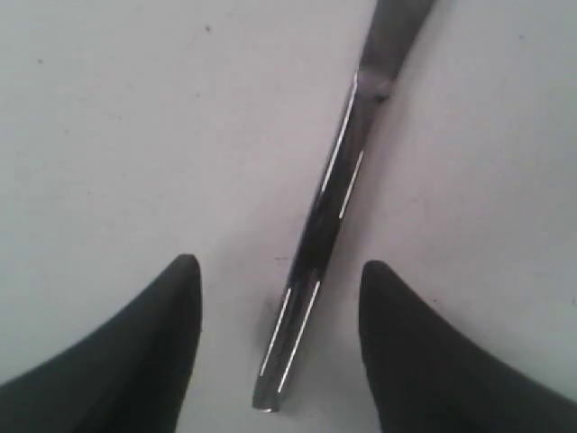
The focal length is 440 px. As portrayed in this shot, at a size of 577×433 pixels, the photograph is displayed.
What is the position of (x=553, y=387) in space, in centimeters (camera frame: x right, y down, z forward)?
(3.7, 2.7, 6.2)

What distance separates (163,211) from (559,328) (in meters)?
0.139

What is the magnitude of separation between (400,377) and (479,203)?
7.1 cm

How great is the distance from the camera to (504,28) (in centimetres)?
13.4

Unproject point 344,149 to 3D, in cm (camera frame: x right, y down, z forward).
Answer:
(1.8, -1.5, 13.8)

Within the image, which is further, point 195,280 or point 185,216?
point 185,216

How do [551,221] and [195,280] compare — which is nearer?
[195,280]

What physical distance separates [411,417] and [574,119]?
0.104 meters

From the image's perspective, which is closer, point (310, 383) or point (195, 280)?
point (195, 280)

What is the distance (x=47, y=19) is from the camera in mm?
135

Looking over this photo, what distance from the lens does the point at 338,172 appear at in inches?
5.47

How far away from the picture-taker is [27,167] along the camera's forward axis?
0.143 meters

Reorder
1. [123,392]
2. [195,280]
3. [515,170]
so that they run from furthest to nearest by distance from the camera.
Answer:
1. [515,170]
2. [195,280]
3. [123,392]

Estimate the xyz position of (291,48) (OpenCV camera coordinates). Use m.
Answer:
(0.001, -0.045, 0.135)

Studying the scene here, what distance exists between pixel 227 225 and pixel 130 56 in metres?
0.060

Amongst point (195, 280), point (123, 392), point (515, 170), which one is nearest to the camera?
point (123, 392)

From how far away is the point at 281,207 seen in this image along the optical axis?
0.470 feet

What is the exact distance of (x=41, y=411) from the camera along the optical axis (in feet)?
0.199

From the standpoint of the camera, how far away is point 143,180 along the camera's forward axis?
0.467 ft

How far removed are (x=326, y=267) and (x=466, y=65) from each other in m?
0.076

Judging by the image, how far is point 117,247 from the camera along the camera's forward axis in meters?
0.147

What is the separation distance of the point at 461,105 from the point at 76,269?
0.134m

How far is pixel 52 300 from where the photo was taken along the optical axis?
0.150 m
